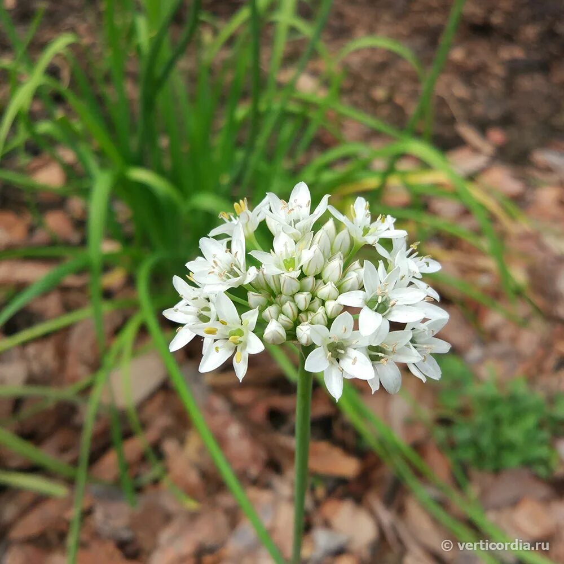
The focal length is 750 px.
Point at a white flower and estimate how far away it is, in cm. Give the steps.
Pixel: (338, 354)
Opposite edges: (335, 318), (340, 396)
Apparent size = √((340 − 335)² + (396 − 318)²) = 78 px
Physical size ≈ 1.3 cm
Distance = focal length × physical size / apparent size = 750 × 1.3 / 78 = 12.5 cm
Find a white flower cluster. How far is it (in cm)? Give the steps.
Pixel: (312, 292)
Opposite edges: (174, 277), (447, 315)
Apparent size = √((447 − 174)² + (315 − 277)²) = 276 px
Physical size ≈ 4.9 cm
Distance = focal length × physical size / apparent size = 750 × 4.9 / 276 = 13.3 cm
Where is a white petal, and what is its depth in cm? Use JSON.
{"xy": [405, 314], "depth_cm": 12.8}
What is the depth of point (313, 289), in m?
0.132
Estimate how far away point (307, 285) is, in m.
0.131
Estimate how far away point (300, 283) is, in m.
0.131
